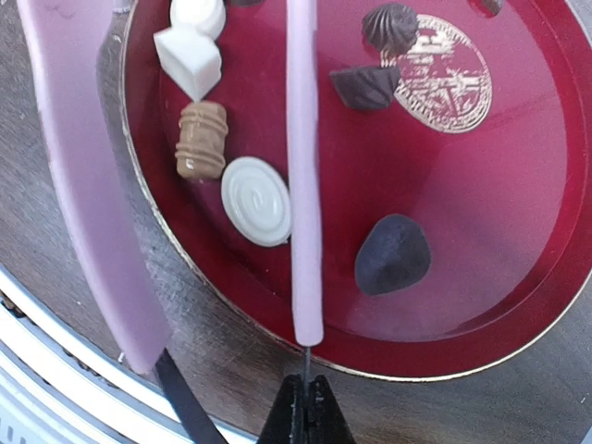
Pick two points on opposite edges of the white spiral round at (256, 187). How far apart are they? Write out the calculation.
True size ≈ 3.3 cm
Edges: (256, 157), (256, 243)
Apparent size = 243 − 157 = 86 px
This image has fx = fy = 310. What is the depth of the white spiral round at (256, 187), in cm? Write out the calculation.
Distance = focal length × true size / apparent size = 310 × 3.3 / 86 = 11.9 cm
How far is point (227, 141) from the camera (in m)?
0.128
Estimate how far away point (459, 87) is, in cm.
14.3
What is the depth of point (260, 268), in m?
0.129
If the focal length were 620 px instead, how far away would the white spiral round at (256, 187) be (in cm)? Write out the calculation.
Distance = focal length × true size / apparent size = 620 × 3.3 / 86 = 23.8 cm
